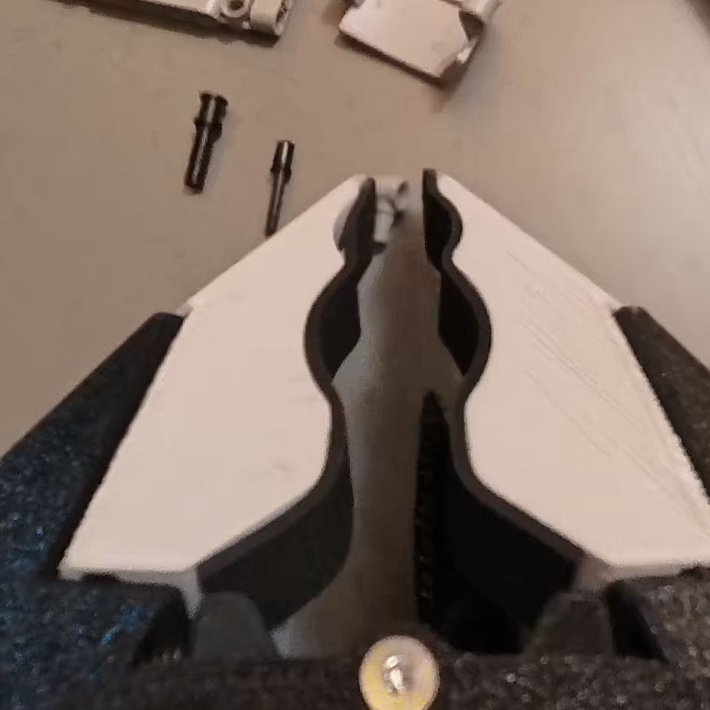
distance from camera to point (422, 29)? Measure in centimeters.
~16.3 cm
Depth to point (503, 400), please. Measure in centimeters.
~8.2 cm
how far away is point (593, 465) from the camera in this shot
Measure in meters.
~0.074 m
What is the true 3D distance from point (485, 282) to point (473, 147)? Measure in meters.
~0.074 m
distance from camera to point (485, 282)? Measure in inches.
~3.9 in
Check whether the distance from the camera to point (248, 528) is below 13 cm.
yes
